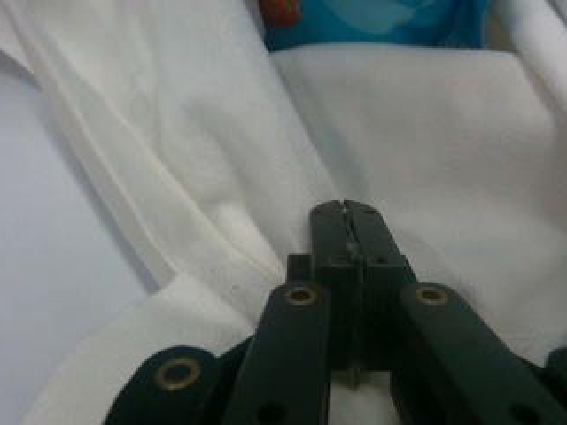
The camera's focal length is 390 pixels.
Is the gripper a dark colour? Yes, it's black.
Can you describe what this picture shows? A closed black robotic gripper is positioned over a rumpled white cloth on a pale surface, with part of a blue printed item at the top.
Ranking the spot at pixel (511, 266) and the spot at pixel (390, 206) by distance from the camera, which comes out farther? The spot at pixel (390, 206)
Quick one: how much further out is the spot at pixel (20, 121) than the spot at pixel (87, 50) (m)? Approximately 0.041 meters
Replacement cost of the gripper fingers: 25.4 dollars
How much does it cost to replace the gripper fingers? 25.4 dollars
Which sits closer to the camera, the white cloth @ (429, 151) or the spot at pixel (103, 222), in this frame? The white cloth @ (429, 151)
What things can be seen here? A gripper, a fabric item, a pale surface and part of a colourful printed item.
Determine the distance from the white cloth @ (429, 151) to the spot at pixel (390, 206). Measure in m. Approximately 0.020 meters
